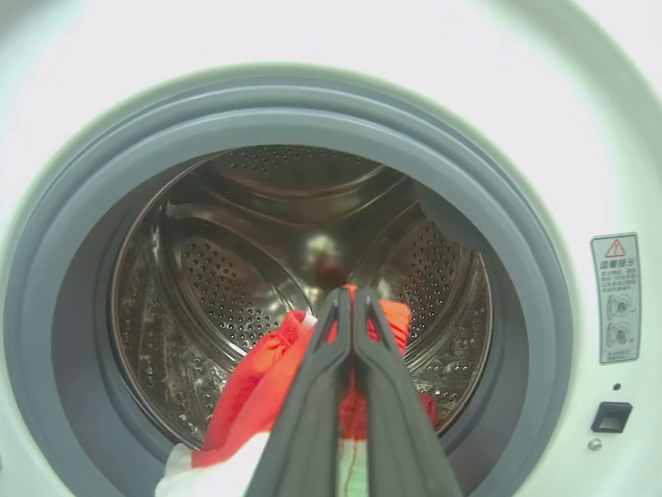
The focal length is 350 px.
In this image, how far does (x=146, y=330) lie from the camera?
294 mm

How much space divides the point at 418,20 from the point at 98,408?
29.9cm

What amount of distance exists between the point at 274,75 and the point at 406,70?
5.5 cm

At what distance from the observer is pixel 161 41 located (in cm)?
13.6

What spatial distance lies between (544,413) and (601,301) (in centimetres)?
7.1

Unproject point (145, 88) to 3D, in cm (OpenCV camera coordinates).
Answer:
(-7.7, -6.6, 14.2)

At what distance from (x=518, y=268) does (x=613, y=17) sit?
0.362ft

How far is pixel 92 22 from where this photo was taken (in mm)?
133

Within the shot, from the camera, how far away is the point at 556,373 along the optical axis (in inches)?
7.03

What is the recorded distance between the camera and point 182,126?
147mm

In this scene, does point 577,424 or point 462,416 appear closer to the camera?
point 577,424

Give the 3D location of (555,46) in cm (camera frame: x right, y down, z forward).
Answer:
(9.2, -8.4, 13.1)

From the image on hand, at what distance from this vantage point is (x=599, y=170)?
14.7 cm

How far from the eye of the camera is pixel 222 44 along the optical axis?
0.447ft

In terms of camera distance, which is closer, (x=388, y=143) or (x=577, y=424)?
(x=388, y=143)

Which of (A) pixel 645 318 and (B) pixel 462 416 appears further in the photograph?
(B) pixel 462 416

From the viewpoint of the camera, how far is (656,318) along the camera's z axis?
16.8 cm

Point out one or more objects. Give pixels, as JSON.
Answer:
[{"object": "steel drum", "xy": [217, 271]}]
